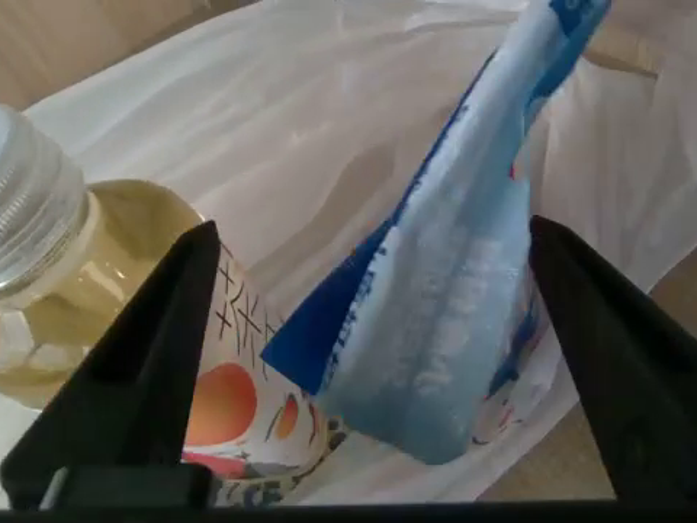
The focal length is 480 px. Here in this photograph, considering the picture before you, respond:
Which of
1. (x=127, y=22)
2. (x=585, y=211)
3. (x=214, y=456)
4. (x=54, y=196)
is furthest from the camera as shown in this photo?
(x=127, y=22)

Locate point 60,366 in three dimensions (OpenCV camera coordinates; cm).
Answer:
(-6.6, 2.4, 10.6)

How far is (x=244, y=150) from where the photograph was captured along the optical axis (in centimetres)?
20.9

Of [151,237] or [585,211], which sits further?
[585,211]

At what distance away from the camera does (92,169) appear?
0.176m

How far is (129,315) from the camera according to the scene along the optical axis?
88 millimetres

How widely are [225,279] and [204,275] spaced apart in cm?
2.4

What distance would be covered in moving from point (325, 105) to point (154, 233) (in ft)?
0.442

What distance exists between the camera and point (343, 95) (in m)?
0.227

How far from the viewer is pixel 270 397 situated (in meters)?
0.158

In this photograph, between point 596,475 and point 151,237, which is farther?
point 596,475

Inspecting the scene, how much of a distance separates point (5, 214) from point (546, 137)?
22.7 cm

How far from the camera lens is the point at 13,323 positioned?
0.328 feet

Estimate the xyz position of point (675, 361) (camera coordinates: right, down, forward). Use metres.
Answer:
(0.055, 0.017, 0.081)

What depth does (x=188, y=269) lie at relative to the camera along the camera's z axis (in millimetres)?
102

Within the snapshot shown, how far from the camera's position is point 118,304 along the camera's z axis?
4.15 inches

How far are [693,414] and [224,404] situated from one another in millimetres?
112

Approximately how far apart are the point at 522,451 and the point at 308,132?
0.171 meters

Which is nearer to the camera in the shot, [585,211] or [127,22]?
[585,211]

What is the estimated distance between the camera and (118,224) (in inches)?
4.23

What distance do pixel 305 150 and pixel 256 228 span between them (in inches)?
1.83

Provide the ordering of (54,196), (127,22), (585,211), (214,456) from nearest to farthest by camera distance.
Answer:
(54,196)
(214,456)
(585,211)
(127,22)

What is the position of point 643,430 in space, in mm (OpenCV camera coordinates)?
(48, 28, 79)
